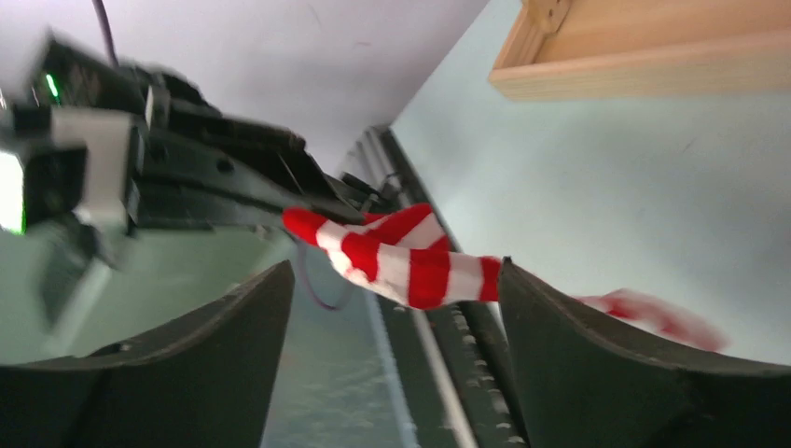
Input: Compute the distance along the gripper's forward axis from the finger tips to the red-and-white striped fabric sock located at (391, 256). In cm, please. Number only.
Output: 2.5
